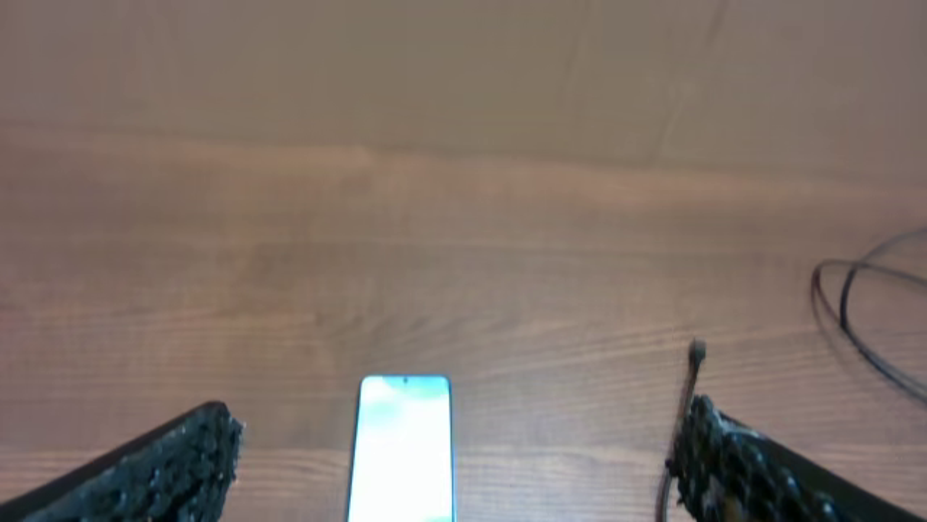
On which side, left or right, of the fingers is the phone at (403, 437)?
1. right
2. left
2
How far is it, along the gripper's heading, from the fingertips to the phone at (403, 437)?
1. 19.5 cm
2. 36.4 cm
1
